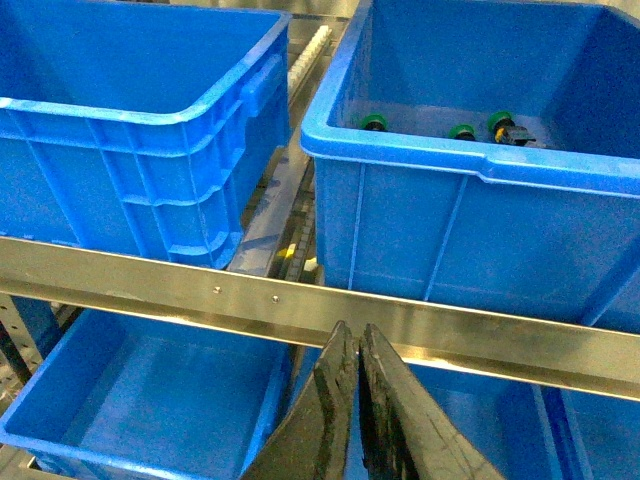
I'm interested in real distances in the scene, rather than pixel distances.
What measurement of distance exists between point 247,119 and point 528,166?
0.846 ft

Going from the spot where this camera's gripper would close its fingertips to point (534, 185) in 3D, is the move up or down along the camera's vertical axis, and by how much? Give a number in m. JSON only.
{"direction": "up", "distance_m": 0.057}

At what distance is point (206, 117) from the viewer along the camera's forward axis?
309 mm

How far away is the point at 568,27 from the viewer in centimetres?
58.5

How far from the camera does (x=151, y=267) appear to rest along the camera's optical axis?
345 millimetres

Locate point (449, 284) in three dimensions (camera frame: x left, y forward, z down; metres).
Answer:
(-0.109, 0.333, 0.033)

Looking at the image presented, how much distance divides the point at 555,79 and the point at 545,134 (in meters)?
0.09

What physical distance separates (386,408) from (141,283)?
334mm

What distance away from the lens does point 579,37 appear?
1.912ft

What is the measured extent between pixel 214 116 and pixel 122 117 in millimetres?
71

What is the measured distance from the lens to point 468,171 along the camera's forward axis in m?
0.24

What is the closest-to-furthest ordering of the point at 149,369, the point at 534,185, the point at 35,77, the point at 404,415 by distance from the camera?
the point at 404,415 < the point at 534,185 < the point at 35,77 < the point at 149,369

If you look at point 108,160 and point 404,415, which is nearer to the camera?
point 404,415

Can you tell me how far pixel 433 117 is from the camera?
2.150 ft

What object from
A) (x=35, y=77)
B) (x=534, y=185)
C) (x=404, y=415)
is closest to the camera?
(x=404, y=415)

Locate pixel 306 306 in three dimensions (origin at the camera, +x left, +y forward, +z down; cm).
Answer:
(1.1, 34.3, 5.3)

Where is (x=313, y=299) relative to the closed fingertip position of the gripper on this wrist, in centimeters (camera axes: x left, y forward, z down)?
(1.4, 23.4, 2.4)

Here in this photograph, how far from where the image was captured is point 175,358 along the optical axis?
90.1cm

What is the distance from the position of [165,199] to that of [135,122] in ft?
0.23

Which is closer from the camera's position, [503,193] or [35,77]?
[503,193]

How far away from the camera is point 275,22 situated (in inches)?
19.40

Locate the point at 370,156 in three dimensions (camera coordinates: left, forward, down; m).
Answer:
(-0.032, 0.252, -0.056)

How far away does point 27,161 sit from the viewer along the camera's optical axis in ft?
1.07

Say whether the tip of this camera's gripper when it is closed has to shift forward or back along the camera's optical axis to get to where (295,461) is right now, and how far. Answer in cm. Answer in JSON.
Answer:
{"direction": "back", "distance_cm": 4.3}

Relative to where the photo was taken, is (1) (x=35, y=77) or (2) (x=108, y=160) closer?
(2) (x=108, y=160)

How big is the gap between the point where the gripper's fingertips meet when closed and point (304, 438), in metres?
0.04

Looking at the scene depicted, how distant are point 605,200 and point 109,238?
1.312ft
